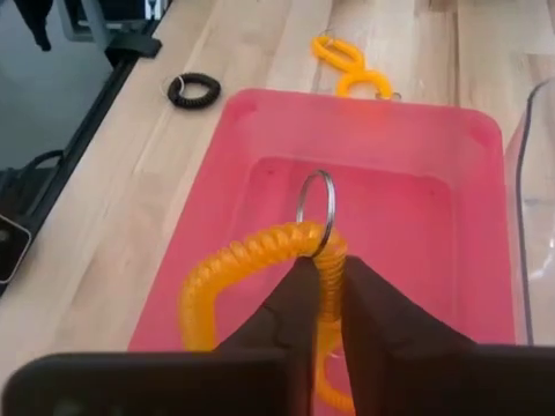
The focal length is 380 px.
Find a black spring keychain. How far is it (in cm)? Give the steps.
Position in the image: (184, 103)
Opposite edges: (168, 91), (220, 91)
Size in the image = 220 - 168 = 52 px
Actual size ≈ 5.2 cm
Distance = focal length × actual size / size in the image = 380 × 5.2 / 52 = 38.0 cm
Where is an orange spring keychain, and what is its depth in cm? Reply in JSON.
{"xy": [297, 238], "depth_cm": 10.0}
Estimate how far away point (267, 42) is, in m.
0.401
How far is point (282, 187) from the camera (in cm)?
30.5
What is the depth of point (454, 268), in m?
0.262
